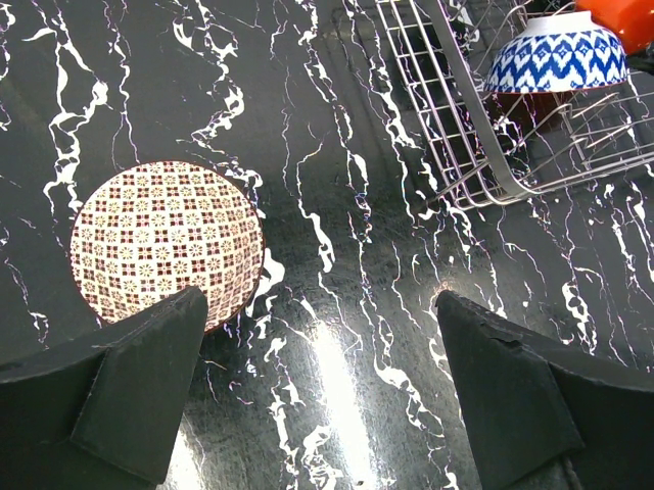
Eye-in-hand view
As for the spot at (x=306, y=453) and the spot at (x=74, y=424), the farther away is the spot at (x=306, y=453).
The distance between the camera and the spot at (x=227, y=359) comes out to 30.2 cm.
Of the spot at (x=358, y=304) and the spot at (x=558, y=371), the shallower in depth is the spot at (x=558, y=371).
The actual distance between the spot at (x=558, y=371) and the spot at (x=306, y=453) is close to 27.1 cm.
The spot at (x=230, y=132) and the spot at (x=239, y=386) sit about 20.9 cm from each other.
Along the camera's viewing axis, the spot at (x=239, y=386) is 30.0 cm out.
The distance between the camera and the spot at (x=230, y=132) comes out to 34.1 cm.
